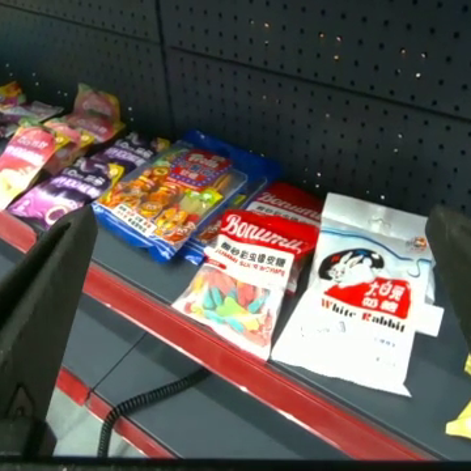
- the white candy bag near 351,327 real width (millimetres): 133
